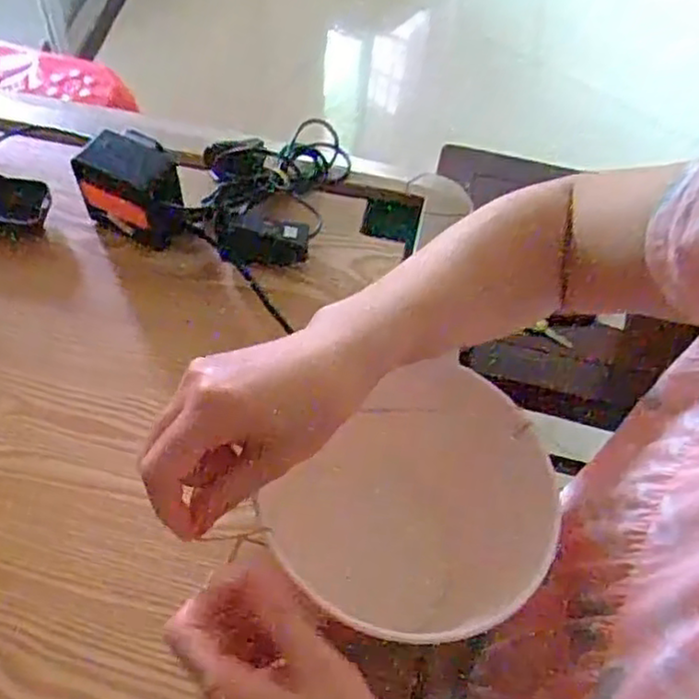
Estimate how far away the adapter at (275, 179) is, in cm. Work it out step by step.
Edges: (205, 166), (351, 166)
Actual size ≈ 13.1 cm
Apparent size = 351 - 205 = 146 px
Focal length ≈ 690 px
Depth = focal length × actual size / apparent size = 690 × 13.1 / 146 = 61.9 cm
